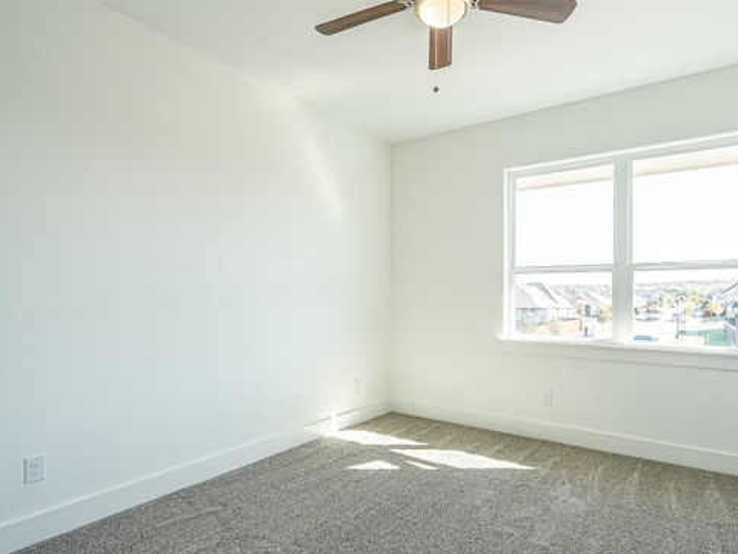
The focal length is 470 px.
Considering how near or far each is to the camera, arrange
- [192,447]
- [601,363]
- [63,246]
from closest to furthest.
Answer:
[63,246]
[192,447]
[601,363]

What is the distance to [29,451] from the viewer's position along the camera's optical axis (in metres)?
2.28

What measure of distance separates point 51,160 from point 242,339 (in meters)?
1.53

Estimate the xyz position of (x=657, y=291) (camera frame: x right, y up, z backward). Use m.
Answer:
(2.10, -0.11, -3.39)

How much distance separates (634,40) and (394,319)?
3.00m

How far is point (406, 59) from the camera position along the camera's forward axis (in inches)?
119

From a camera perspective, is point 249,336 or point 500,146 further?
point 500,146

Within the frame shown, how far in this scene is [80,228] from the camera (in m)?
2.48

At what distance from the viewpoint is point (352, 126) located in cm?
432

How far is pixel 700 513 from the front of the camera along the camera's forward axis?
255 centimetres

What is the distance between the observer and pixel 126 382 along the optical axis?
2.66 m

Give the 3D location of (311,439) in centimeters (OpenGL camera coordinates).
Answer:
(-46, -130, -379)

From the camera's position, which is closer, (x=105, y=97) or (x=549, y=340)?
(x=105, y=97)

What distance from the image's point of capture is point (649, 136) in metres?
3.38

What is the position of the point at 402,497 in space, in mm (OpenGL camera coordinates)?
(198, -1300, -2774)

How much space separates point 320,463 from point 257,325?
1.07 meters

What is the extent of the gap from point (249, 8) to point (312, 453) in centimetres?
292

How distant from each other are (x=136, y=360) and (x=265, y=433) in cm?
113

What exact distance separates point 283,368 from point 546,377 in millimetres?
2109

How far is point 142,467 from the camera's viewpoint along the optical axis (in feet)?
8.93

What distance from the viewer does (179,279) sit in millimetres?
2925

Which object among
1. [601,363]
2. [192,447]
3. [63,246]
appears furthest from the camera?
[601,363]

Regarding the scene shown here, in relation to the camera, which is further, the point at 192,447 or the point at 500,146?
the point at 500,146
